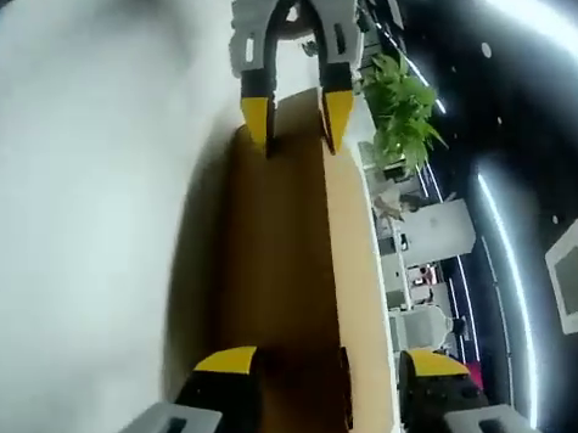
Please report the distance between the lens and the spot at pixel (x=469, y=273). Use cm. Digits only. 404.2
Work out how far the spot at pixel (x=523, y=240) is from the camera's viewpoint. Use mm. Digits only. 2182
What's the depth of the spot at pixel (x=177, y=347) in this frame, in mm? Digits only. 122
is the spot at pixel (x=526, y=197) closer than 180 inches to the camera yes
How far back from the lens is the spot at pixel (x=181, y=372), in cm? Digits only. 11.7
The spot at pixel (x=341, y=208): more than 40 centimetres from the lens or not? no
